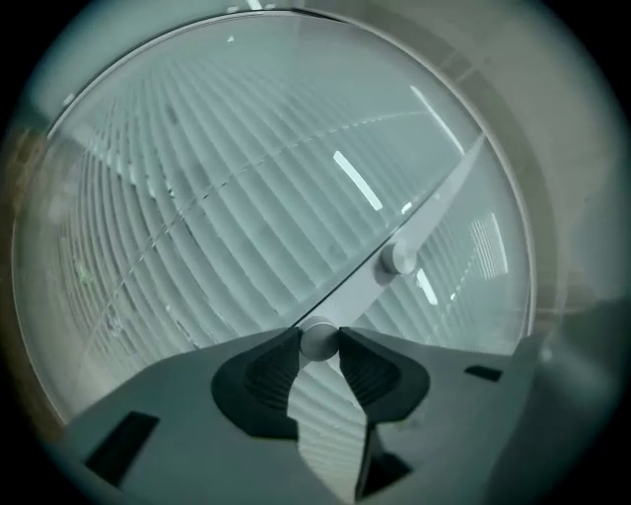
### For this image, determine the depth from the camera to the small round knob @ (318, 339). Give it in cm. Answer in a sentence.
The distance between the lens and the small round knob @ (318, 339) is 9.1 cm.

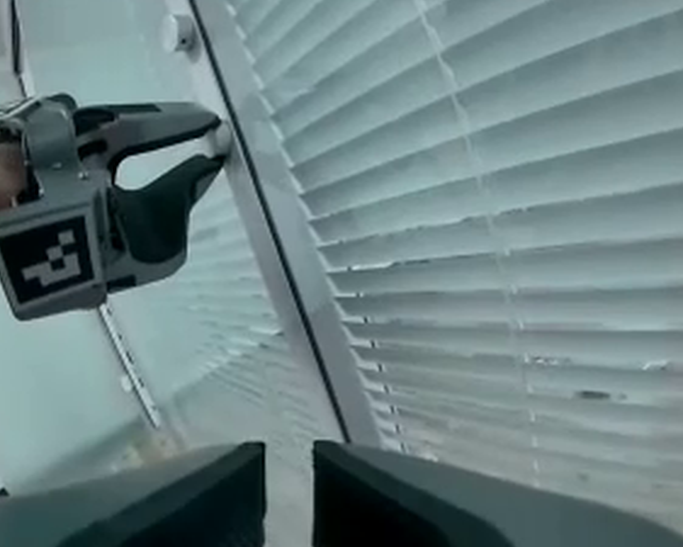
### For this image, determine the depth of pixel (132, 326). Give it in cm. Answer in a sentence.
The distance between the lens and pixel (132, 326) is 102.0 cm.

